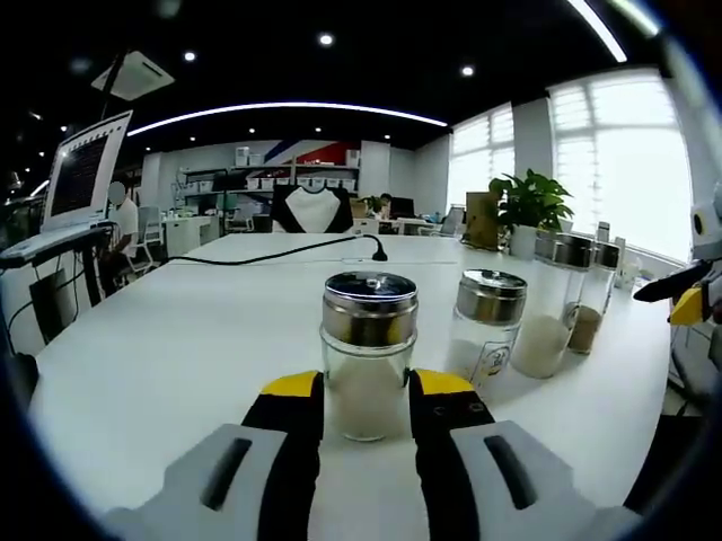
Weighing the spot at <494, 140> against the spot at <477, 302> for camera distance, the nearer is the spot at <477, 302>.
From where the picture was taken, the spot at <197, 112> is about 2.50 meters away.
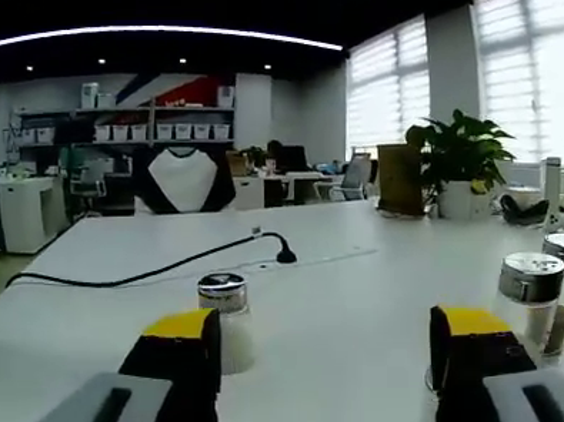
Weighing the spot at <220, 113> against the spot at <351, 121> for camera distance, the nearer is the spot at <351, 121>.
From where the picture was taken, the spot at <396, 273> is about 0.48 meters away.
